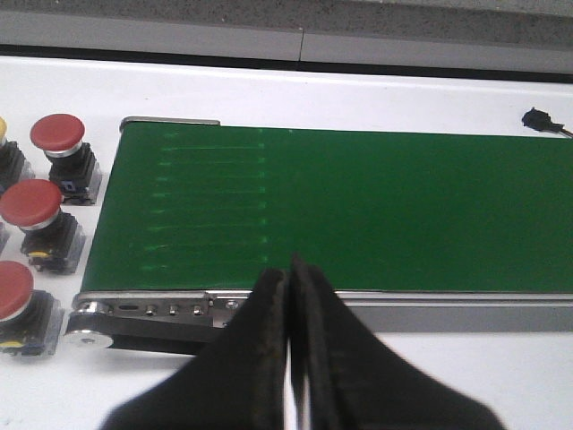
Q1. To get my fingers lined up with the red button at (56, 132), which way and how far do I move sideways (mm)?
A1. 173 mm left.

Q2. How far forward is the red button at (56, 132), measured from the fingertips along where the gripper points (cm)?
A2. 24.3 cm.

